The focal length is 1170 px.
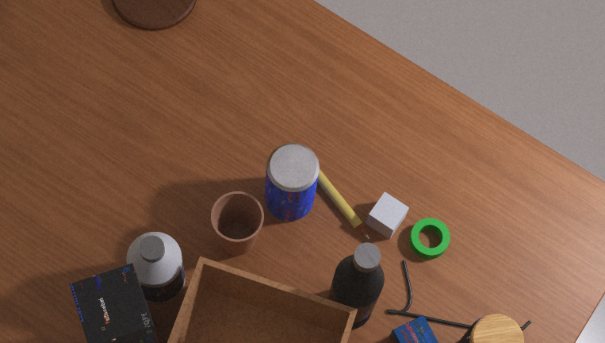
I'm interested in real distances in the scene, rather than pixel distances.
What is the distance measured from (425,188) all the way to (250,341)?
317mm

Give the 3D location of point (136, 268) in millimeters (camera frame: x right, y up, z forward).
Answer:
(-200, -117, 1410)

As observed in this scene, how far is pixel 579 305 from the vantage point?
1537mm

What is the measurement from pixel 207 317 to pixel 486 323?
35.8 cm

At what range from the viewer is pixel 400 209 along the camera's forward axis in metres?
1.531

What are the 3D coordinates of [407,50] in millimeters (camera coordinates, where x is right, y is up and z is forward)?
(218, 252, 2441)

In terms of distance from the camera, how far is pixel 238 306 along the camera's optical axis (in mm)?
1509

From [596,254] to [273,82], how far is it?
1.626 feet

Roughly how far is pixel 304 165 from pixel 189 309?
227mm

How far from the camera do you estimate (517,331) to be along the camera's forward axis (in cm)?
139.5

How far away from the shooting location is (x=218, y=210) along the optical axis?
1.480m

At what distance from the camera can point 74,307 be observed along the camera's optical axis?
150.1cm

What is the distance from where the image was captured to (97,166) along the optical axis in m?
1.571

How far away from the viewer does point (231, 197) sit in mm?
1477

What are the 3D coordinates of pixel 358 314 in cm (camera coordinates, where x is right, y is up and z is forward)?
(6.9, -17.4, 143.3)

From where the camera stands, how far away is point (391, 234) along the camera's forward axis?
1.538 meters

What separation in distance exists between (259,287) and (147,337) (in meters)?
0.164
